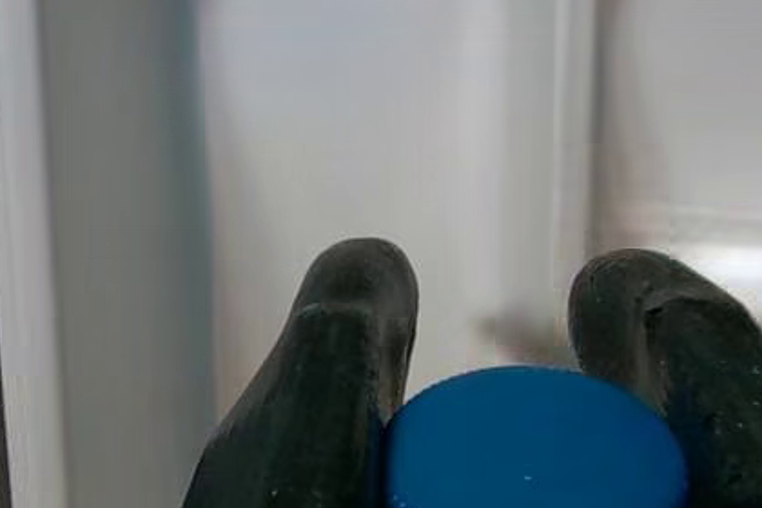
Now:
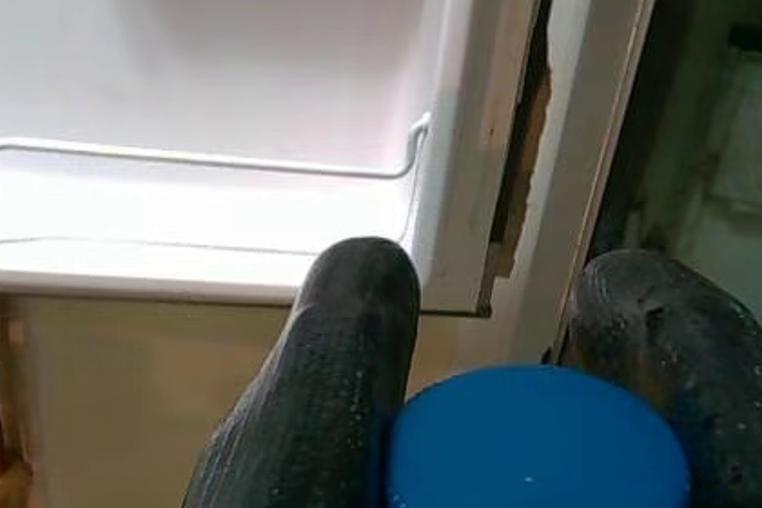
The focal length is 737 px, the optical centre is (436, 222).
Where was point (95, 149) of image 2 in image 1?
out of view
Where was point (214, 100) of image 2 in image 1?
out of view
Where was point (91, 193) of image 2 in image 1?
out of view
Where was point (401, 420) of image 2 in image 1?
on the gripper
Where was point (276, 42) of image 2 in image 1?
out of view
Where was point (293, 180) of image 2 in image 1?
out of view
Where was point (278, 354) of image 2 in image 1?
on the gripper
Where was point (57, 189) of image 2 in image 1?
out of view
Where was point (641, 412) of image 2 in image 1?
on the gripper
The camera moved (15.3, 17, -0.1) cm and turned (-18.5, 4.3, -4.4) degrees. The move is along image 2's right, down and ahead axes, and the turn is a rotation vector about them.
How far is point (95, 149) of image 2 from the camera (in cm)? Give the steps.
Match in image 1: out of view, so can't triangulate
Depth by eye ≈ 31.5 cm
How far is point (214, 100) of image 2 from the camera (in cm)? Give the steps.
Match in image 1: out of view, so can't triangulate
Depth by eye ≈ 31.7 cm
